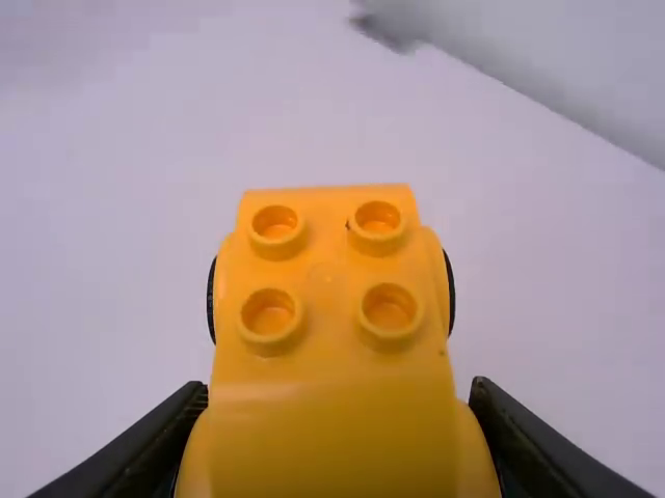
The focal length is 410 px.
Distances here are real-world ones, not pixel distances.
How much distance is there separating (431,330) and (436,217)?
0.225 meters

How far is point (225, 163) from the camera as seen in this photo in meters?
0.294

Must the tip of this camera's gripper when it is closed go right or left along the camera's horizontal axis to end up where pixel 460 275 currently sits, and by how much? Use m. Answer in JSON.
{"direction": "right", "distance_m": 0.080}

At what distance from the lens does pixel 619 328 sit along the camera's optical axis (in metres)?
0.246

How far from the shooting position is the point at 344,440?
0.057 metres

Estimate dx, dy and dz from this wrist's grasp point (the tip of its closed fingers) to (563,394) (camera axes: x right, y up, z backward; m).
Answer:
(0.128, -0.044, -0.131)

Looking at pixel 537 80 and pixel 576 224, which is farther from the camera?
pixel 537 80

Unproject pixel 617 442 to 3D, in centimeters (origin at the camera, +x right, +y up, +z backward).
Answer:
(15.2, -10.1, -21.6)

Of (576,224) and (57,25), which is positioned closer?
(576,224)

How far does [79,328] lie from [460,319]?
22.4cm

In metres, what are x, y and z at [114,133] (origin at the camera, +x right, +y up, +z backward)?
(-0.164, 0.090, -0.303)

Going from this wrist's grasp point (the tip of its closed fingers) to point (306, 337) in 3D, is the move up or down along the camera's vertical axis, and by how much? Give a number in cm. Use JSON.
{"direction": "up", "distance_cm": 2.2}

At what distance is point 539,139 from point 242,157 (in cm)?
23.0

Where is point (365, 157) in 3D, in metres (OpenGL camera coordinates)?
(0.023, 0.072, -0.302)

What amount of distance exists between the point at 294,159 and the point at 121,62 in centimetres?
18.0

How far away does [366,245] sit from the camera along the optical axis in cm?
7.0

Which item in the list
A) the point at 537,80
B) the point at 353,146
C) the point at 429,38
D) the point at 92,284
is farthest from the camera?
the point at 429,38

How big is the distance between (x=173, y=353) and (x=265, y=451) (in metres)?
0.193

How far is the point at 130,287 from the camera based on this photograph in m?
0.246

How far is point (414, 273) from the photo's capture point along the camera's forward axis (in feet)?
0.227

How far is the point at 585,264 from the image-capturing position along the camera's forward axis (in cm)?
26.7

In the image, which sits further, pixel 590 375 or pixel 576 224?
pixel 576 224

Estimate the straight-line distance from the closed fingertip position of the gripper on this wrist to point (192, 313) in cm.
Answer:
16.8

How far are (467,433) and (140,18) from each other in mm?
435

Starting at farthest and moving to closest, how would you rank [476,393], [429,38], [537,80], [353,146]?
[429,38], [537,80], [353,146], [476,393]

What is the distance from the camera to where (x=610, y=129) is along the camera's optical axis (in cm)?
33.7

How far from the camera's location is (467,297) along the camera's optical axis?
0.826ft
